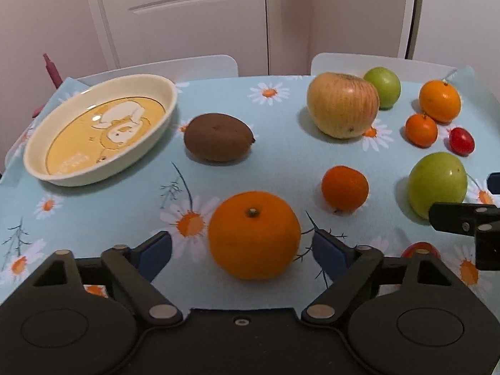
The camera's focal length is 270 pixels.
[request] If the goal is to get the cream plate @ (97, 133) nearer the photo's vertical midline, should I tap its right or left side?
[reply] Left.
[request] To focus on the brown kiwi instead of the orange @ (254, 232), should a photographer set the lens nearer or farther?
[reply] Farther.
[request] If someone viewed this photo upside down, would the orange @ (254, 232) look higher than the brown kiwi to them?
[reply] Yes.
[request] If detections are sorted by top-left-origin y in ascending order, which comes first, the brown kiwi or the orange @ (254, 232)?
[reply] The brown kiwi.
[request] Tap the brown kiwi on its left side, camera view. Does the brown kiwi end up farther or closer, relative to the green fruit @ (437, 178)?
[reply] Closer.
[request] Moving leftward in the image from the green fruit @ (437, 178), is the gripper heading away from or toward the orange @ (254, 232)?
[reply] Toward.
